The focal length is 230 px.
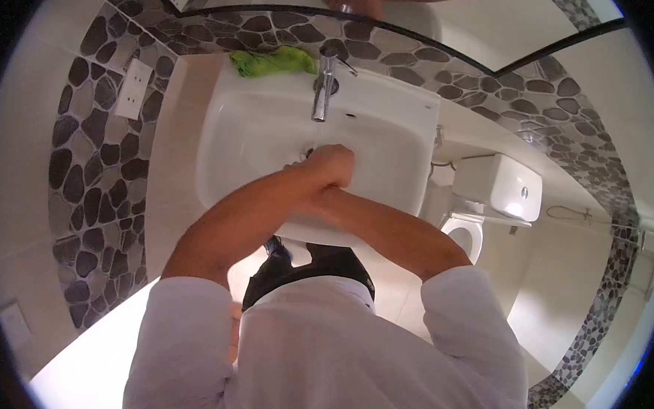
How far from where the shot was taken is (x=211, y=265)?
0.795 feet

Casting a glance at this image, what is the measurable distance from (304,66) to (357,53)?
4.41 inches

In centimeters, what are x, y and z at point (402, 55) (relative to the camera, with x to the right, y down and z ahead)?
(12.9, -25.4, 31.3)

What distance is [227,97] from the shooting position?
41.0 cm

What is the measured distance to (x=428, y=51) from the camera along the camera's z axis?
274 mm

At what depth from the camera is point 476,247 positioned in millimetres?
1025

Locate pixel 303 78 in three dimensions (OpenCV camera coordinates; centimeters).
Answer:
(-4.9, -26.1, 41.8)

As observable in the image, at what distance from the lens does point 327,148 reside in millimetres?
394

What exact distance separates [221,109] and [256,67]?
0.375 feet

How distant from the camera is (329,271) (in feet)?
2.24

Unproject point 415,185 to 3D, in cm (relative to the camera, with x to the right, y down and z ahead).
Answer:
(18.8, -3.9, 45.4)

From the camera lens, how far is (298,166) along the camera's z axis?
355 mm

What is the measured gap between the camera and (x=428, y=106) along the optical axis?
418mm

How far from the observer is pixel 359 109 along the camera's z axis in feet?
1.46
